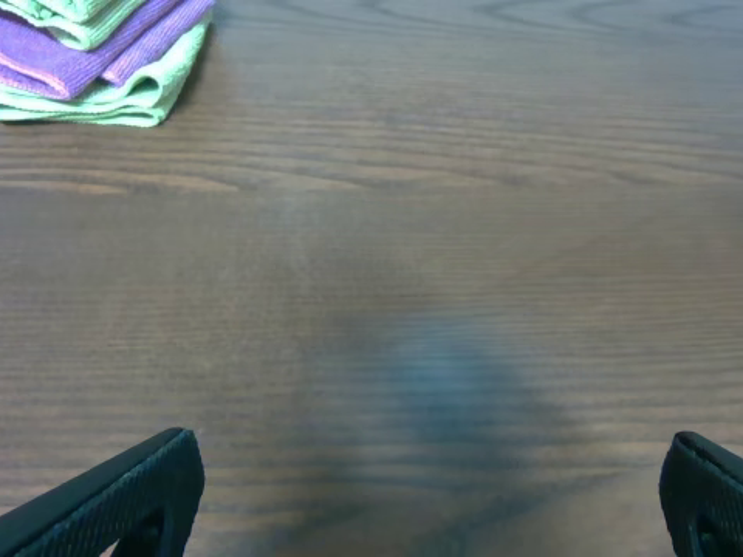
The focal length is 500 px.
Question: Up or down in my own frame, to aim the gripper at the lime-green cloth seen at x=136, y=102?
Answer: up

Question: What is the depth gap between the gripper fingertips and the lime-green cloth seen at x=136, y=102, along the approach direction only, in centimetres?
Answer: 25.6 cm

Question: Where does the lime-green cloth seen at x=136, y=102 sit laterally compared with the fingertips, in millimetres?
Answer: 181 mm to the left

